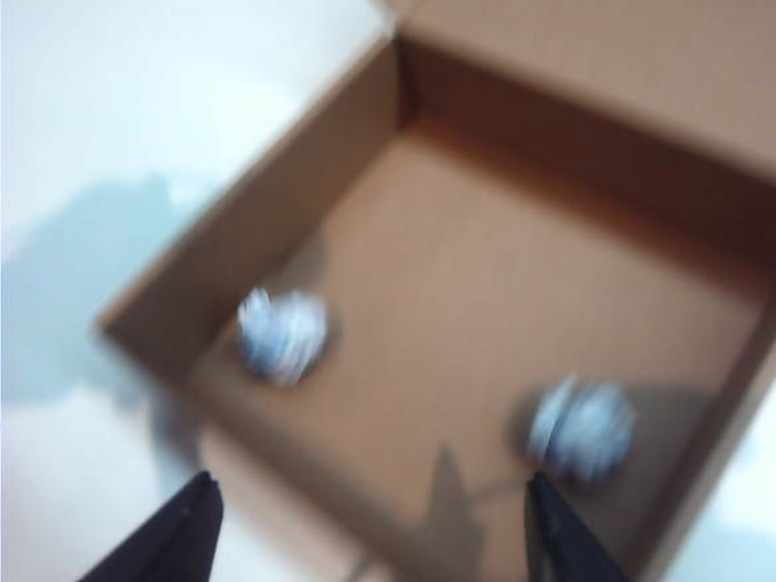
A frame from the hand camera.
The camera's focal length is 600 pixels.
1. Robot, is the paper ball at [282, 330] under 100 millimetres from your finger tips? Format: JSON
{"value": false}
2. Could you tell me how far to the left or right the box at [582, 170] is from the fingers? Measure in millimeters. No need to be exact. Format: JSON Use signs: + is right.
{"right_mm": 74}
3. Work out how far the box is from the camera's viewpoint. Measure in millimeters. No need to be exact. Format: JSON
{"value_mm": 277}
